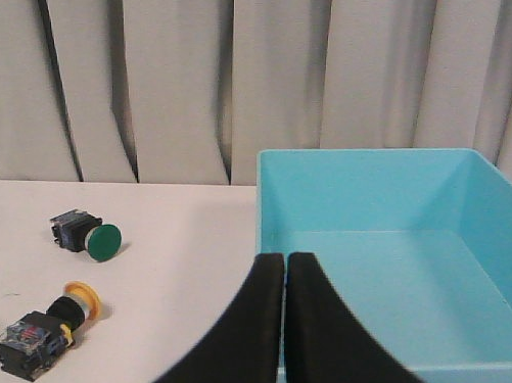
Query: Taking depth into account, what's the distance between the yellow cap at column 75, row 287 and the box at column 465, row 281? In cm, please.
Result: about 36.2 centimetres
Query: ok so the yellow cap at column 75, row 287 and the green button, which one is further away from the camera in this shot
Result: the green button
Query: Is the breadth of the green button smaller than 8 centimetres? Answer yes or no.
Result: yes
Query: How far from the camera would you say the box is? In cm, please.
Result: about 49.7 centimetres
